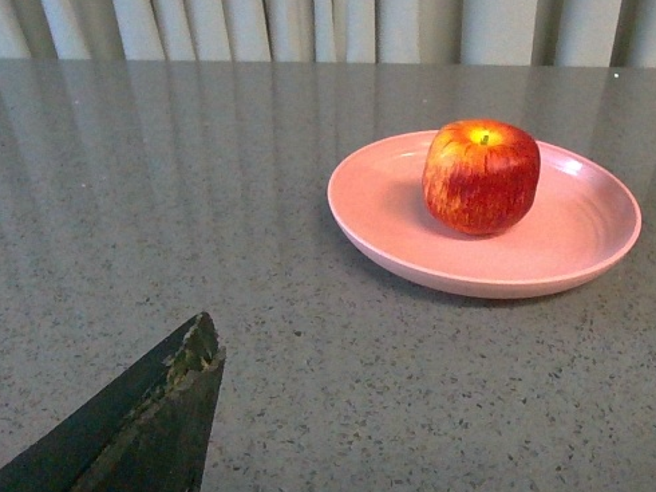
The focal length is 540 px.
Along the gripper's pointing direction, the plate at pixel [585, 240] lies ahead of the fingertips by 20 cm.
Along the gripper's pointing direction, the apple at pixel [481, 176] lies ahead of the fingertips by 19 cm.
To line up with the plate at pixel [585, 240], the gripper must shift right.
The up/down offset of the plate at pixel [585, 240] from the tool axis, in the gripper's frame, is 11 cm down.
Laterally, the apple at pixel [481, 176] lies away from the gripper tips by 5 cm to the right.
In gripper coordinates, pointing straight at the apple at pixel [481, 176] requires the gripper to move down.
